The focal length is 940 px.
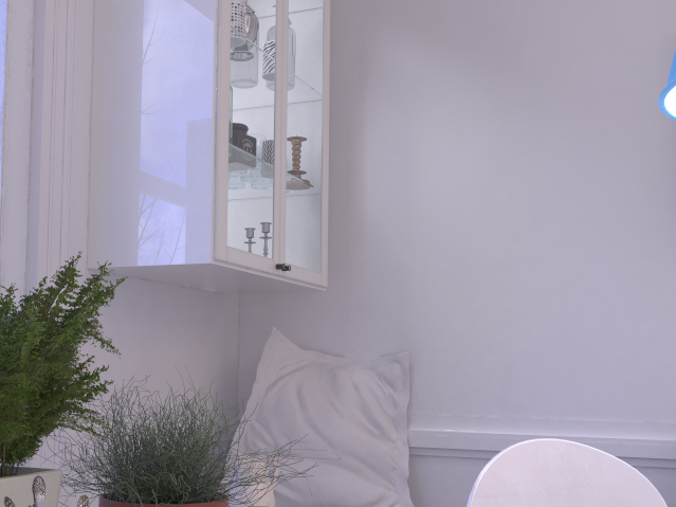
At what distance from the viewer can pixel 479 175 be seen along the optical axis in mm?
3155

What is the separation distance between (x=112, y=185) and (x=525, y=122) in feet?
4.50

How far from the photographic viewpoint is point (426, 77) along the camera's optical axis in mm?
3263

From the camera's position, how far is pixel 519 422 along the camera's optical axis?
3.00 metres

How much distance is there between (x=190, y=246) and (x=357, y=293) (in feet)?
3.13

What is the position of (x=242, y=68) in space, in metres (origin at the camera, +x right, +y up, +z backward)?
(-0.26, 0.51, -2.60)

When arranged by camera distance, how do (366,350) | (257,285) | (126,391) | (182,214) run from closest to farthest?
(182,214) → (126,391) → (257,285) → (366,350)

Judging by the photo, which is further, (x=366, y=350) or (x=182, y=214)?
(x=366, y=350)

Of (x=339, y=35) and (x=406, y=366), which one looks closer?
(x=406, y=366)

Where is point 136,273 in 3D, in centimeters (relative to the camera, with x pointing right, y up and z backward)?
(-58, -6, -265)

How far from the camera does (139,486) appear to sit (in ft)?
5.46

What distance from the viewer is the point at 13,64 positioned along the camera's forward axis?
2.34 metres

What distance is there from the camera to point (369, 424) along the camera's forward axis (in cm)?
308

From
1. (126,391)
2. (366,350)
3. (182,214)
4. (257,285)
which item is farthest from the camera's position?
(366,350)

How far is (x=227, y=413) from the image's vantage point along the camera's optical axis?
3.27 metres

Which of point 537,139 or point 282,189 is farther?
point 537,139

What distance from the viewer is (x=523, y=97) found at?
10.3ft

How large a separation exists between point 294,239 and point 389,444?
2.48ft

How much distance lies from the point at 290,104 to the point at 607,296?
1.14 m

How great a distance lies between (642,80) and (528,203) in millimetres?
498

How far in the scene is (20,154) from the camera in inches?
92.4

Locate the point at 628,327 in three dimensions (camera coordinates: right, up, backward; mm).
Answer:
(883, -228, -2934)

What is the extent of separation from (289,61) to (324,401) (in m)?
1.09
